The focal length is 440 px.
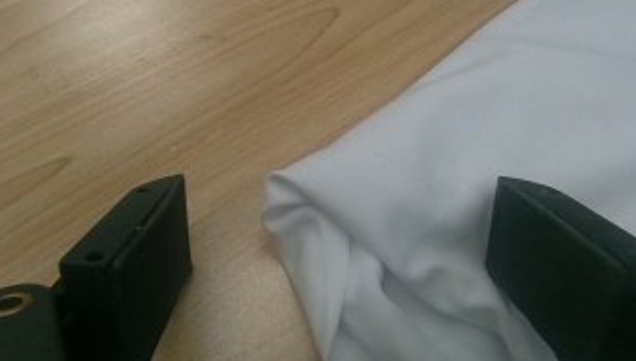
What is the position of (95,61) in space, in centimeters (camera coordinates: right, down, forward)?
(-6.9, -3.7, 13.2)

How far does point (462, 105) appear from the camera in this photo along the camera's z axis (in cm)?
10.2

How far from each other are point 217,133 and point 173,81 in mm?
24

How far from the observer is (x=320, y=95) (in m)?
0.131

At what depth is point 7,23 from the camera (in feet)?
0.450

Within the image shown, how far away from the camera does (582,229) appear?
0.069 meters

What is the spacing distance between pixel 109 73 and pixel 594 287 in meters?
0.132

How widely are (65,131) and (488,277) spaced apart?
114 mm

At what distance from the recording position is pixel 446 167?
9.4 cm

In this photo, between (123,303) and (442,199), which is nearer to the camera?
(123,303)

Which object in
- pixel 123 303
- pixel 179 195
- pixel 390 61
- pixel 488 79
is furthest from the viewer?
pixel 390 61

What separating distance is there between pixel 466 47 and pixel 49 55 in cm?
13.2

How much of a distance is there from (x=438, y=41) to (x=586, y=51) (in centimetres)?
4.3

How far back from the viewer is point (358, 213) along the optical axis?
0.087 m

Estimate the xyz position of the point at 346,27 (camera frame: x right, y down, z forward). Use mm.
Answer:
(9, -52, 147)

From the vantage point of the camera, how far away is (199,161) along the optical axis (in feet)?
0.384

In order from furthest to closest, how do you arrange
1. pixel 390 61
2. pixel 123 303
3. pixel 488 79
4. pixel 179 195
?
1. pixel 390 61
2. pixel 488 79
3. pixel 179 195
4. pixel 123 303

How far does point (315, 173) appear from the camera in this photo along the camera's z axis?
8.9 centimetres

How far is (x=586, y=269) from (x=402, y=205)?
0.107ft

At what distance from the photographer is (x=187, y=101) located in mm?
127

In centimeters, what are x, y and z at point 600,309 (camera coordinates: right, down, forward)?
(4.0, 1.9, 6.4)

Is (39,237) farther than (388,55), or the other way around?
(388,55)

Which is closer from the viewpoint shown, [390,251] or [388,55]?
[390,251]
